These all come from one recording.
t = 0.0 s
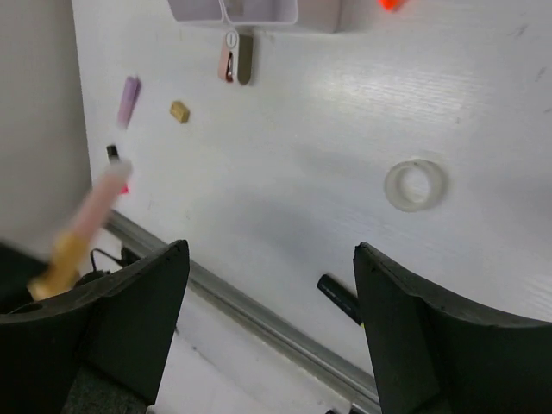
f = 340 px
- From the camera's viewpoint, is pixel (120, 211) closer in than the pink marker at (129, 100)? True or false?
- False
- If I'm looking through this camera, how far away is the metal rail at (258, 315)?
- 0.553 m
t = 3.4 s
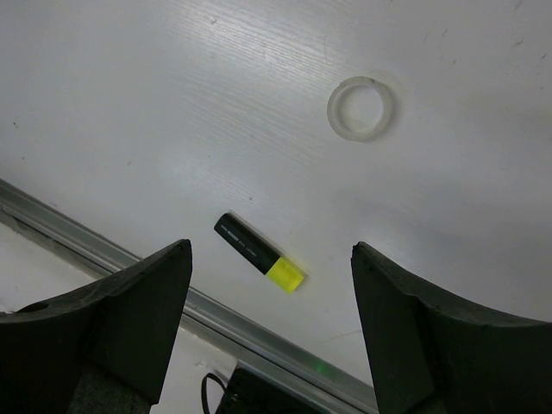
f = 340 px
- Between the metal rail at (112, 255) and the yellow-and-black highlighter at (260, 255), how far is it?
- 0.210 m
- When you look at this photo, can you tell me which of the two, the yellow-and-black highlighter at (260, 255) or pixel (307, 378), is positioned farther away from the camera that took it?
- Pixel (307, 378)
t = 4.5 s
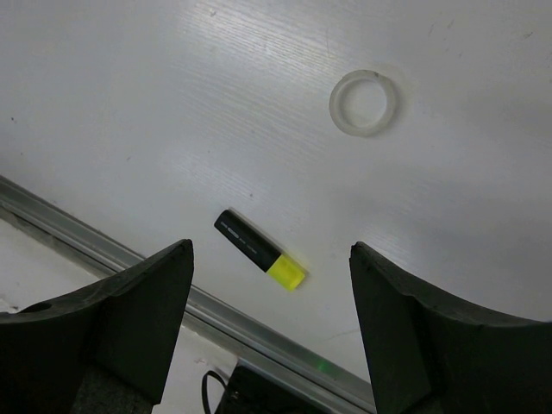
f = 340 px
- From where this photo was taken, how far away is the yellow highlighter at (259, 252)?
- 0.337 m
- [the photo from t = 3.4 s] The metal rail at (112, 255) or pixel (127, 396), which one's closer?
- Pixel (127, 396)
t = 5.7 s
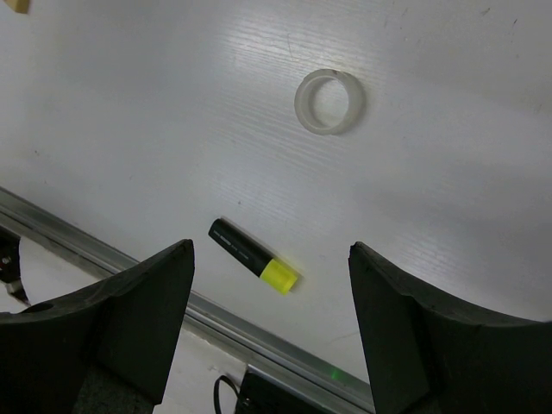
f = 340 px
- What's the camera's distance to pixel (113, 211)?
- 0.426 m
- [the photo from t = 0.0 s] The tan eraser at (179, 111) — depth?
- 0.534 m
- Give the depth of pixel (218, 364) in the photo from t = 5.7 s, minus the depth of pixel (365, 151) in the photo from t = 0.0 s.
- 0.061 m
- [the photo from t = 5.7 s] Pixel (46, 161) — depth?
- 0.448 m
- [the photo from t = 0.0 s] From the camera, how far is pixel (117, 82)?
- 0.651 m
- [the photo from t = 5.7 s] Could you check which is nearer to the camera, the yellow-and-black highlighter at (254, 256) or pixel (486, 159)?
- Pixel (486, 159)
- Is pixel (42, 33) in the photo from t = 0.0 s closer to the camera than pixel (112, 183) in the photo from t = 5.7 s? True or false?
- False
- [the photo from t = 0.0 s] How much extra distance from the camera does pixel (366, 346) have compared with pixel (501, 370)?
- 0.375 m
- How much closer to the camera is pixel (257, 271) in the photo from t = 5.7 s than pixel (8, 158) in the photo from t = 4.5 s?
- 0.077 m
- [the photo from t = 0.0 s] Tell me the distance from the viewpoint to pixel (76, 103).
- 0.797 m
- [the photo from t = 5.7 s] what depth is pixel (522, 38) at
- 0.222 m
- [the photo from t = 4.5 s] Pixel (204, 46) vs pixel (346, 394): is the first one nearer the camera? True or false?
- True
